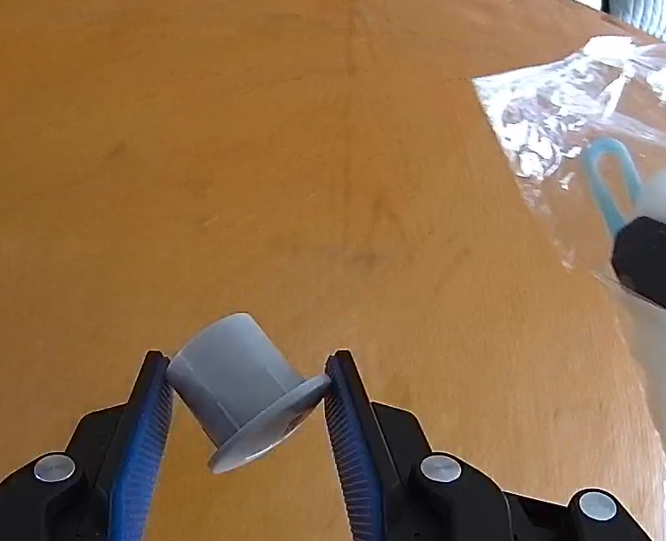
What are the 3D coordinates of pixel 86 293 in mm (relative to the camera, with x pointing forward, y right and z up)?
(182, -91, -9)

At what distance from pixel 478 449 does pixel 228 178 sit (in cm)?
15.4

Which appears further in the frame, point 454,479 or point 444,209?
point 444,209

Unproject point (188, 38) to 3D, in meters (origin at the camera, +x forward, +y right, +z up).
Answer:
(0.251, -0.073, 0.122)

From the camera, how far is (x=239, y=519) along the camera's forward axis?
0.165 metres

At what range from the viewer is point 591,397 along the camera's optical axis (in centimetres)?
22.8

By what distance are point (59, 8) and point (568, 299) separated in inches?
12.30

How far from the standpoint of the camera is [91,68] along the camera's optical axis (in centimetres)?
22.7

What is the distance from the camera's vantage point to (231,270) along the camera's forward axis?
0.667 ft

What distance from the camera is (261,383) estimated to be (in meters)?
0.110

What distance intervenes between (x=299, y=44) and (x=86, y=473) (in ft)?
0.832

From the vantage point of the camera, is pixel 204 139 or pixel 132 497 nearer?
pixel 132 497

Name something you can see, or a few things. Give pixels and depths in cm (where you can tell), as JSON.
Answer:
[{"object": "wooden table", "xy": [163, 136], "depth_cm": 22.1}, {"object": "clear plastic bag", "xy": [616, 110]}, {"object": "small grey cap", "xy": [244, 396], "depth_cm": 10.9}]

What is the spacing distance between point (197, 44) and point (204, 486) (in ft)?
0.693

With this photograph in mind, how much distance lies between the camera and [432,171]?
25.6cm

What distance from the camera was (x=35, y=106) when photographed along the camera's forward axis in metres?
0.209

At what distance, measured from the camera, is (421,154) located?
0.258 m

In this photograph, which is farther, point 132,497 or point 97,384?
point 97,384
